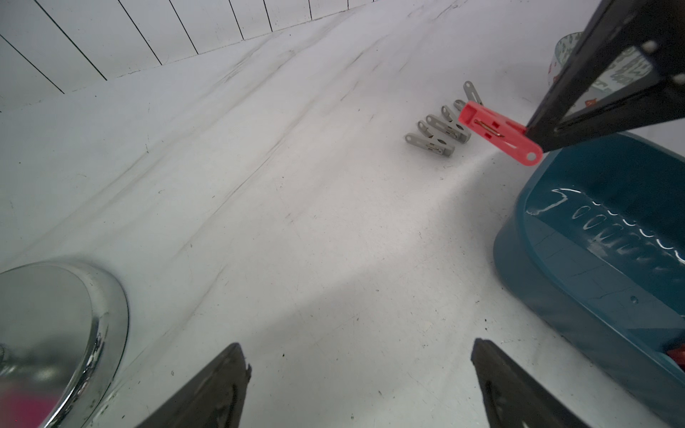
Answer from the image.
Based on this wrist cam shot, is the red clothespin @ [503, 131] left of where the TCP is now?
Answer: nope
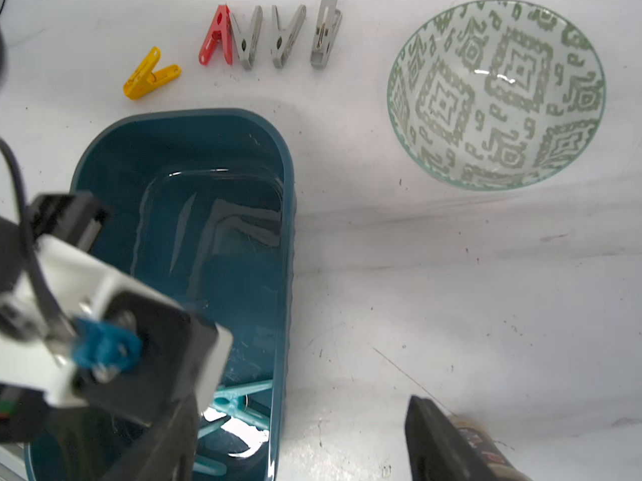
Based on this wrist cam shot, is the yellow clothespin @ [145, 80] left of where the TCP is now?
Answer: yep
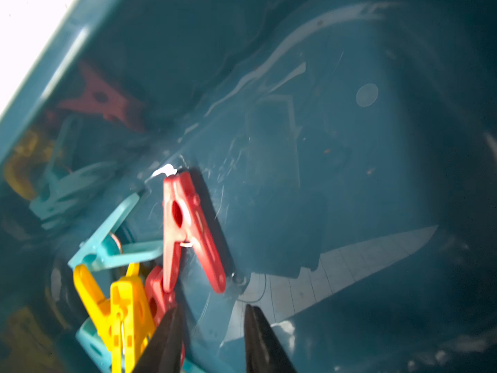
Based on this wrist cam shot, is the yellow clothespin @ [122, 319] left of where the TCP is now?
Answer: yep
